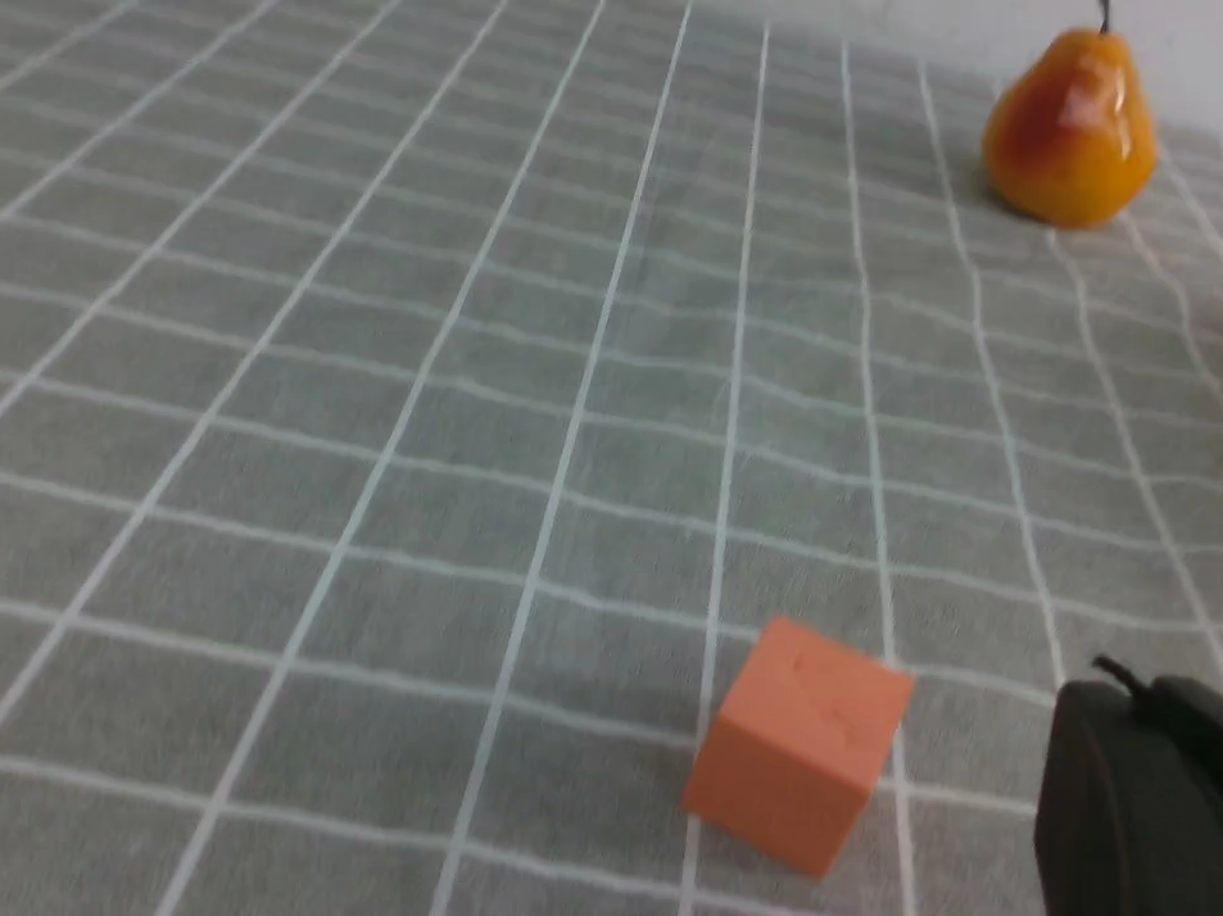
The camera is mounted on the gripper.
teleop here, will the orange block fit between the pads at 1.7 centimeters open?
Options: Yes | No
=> No
